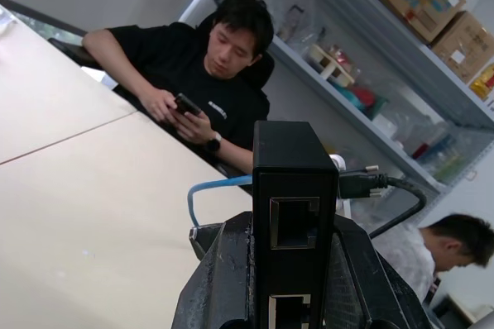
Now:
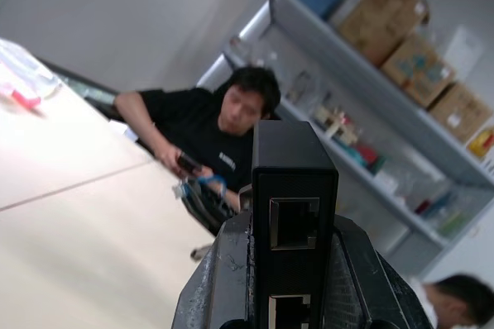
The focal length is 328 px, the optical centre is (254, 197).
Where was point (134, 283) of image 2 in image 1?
[123, 262]
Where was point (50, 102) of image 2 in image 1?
[4, 44]
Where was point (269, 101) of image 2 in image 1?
[261, 41]
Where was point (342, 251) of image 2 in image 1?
on the gripper
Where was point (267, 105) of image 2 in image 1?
[259, 45]
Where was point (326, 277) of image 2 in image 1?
on the gripper
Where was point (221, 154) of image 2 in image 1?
[210, 102]
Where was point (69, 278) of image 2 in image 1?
[40, 268]
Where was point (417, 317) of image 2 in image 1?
on the gripper
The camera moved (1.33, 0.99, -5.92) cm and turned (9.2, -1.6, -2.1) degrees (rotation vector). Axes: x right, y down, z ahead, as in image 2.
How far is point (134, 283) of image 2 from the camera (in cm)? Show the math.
Match in image 1: (123, 262)
Lens distortion: small
With the camera's turn undone = (123, 262) rotated by (-9.2, 1.6, 2.1) degrees = (125, 313)
Parallax in y = 313 - 283 = 30 px
Pixels from centre = 313 - 197 = 116 px
Depth = (focal length · move down - pixels from centre · move ahead) / parallax = (328 · 0.99 - 116 · (-5.92)) / 30 = (324.72 - (-686.72)) / 30 = 1011.44 / 30 = 33.7 cm
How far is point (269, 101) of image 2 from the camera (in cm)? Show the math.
Match in image 1: (261, 41)
Lens distortion: small
With the camera's turn undone = (261, 41) rotated by (-9.2, 1.6, 2.1) degrees = (274, 102)
Parallax in x = 274 - 269 = 5 px, too small to triangulate
Depth ≈ 112.3 cm
